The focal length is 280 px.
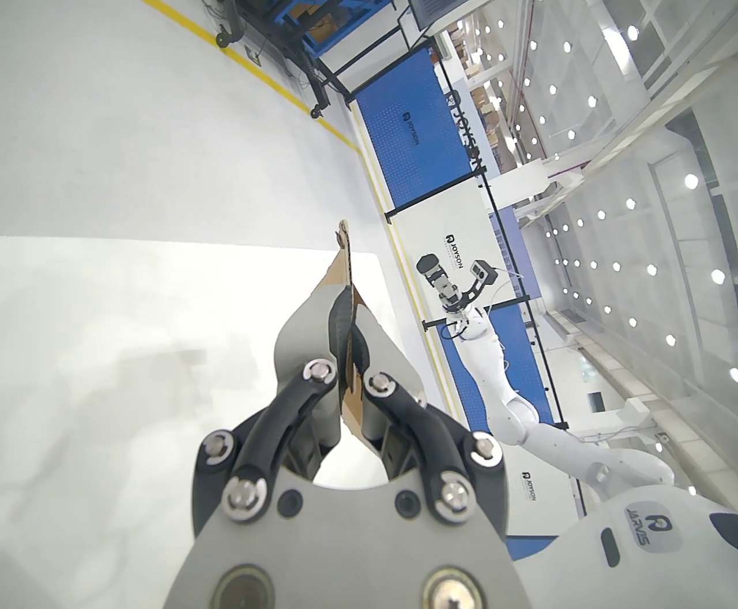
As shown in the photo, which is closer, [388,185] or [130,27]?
[130,27]

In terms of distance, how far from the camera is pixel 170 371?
287 millimetres

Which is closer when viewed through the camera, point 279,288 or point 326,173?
point 279,288

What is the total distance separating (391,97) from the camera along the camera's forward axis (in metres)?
3.160

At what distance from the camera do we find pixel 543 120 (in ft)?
16.624

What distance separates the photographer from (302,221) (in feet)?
5.769

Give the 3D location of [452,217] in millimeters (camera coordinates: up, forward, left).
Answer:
(1023, 3068, -1115)

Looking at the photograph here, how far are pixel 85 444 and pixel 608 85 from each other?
18.941ft

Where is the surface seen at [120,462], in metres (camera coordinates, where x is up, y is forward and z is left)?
(-0.134, 0.226, 0.202)

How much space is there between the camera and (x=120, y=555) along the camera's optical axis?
0.671 feet

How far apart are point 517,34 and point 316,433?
658.2 centimetres

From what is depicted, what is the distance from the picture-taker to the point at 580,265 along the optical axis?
5.439 meters

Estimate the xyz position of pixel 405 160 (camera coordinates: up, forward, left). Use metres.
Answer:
(1.748, 3.199, -0.613)

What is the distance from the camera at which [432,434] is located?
7.1 centimetres

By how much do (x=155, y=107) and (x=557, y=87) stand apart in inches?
249.52

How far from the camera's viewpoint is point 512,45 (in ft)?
14.008

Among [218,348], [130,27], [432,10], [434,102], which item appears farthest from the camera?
[434,102]

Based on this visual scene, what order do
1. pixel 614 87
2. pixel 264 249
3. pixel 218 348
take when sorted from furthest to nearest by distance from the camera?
pixel 614 87 → pixel 264 249 → pixel 218 348

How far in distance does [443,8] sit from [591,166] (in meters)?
3.809

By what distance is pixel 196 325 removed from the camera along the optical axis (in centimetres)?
32.9

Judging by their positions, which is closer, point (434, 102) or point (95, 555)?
point (95, 555)

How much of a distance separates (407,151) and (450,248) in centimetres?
124.6

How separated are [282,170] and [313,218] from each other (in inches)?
13.91
